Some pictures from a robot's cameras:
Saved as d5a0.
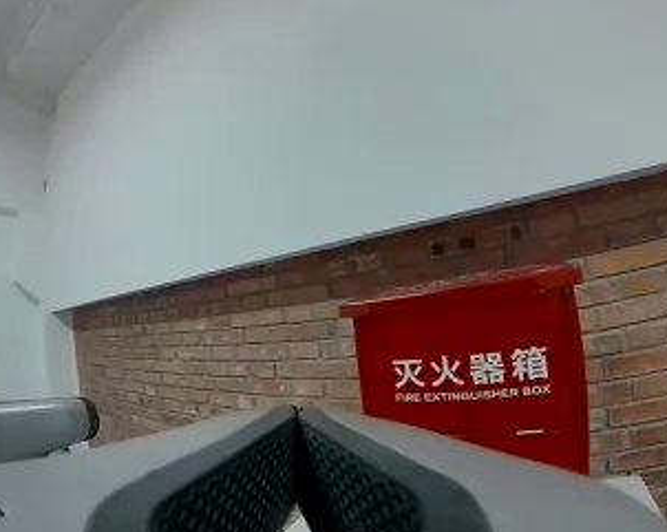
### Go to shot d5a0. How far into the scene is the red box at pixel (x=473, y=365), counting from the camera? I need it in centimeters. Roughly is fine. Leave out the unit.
46

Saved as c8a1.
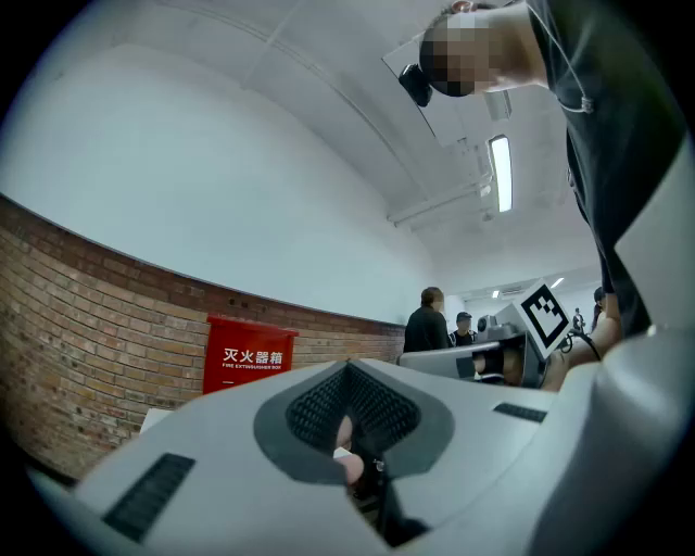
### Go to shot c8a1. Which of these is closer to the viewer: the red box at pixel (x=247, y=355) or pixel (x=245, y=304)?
red box at pixel (x=247, y=355)

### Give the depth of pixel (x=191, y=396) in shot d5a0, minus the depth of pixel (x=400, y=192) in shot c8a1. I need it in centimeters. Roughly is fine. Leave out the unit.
-77

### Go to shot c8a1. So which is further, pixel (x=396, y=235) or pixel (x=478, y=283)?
pixel (x=478, y=283)

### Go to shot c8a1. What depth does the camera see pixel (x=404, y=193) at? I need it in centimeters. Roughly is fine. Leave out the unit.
211

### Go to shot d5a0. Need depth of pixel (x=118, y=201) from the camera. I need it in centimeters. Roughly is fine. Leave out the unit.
137

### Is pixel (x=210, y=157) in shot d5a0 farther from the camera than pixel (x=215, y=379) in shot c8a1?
Yes

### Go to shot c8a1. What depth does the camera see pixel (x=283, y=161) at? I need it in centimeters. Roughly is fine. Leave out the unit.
103

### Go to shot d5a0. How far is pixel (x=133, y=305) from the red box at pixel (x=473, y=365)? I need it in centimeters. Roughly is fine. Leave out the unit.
163

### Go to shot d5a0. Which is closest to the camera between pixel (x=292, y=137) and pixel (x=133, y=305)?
pixel (x=292, y=137)

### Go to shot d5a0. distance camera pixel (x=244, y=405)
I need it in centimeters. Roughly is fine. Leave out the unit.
119

